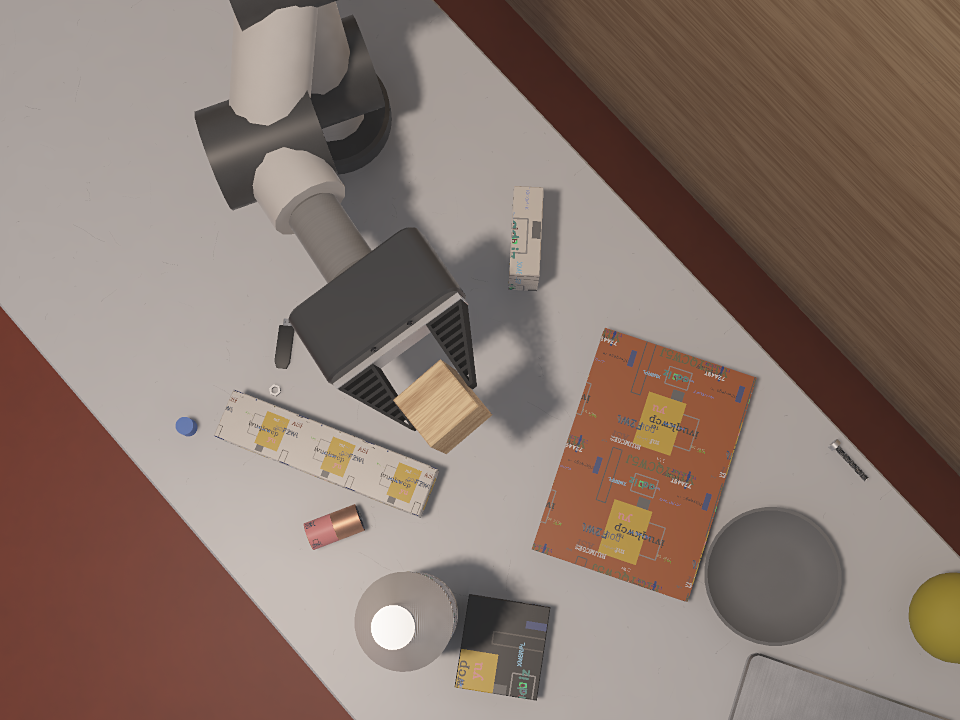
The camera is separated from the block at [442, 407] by 3.2 ft.
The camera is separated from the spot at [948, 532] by 6.1 ft.
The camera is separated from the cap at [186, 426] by 4.0 ft.
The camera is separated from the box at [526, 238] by 3.9 ft.
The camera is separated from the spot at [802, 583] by 4.0 ft.
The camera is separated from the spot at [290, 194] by 3.4 ft.
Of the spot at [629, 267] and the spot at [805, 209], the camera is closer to the spot at [629, 267].
